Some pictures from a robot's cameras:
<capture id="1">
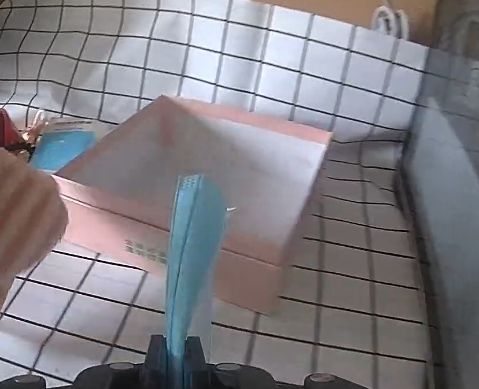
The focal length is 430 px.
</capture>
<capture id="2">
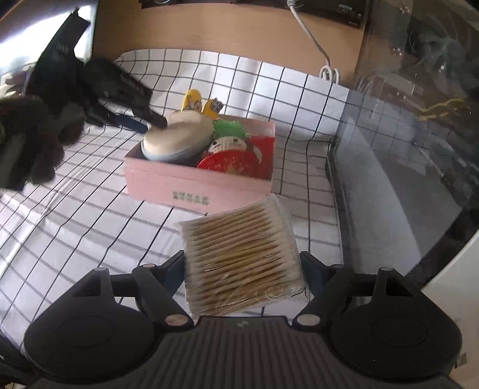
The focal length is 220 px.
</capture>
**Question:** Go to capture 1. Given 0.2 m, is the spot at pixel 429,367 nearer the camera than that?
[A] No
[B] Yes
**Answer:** [A]

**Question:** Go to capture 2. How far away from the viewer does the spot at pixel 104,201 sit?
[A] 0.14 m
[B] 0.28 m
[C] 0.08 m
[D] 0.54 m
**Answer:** [B]

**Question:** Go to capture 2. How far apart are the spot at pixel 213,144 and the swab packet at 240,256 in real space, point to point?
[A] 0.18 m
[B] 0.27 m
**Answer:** [A]

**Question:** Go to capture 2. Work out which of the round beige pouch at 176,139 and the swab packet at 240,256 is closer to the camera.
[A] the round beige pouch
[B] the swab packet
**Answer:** [B]

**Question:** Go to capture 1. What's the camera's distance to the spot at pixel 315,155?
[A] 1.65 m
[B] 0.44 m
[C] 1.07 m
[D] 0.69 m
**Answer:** [B]

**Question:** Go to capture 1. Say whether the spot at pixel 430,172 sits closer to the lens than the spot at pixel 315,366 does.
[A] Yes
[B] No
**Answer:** [B]

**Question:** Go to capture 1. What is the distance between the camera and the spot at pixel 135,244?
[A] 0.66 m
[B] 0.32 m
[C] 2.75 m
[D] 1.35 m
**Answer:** [B]

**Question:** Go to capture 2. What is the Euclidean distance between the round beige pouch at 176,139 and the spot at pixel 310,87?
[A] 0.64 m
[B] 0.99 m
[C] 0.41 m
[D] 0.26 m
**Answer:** [D]

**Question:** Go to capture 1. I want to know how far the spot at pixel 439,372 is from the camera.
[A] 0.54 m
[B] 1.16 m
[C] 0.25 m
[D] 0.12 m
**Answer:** [C]

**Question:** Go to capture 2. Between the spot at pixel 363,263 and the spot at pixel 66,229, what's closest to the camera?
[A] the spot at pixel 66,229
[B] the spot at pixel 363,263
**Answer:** [B]

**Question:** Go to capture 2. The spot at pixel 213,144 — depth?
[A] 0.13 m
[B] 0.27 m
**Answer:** [B]

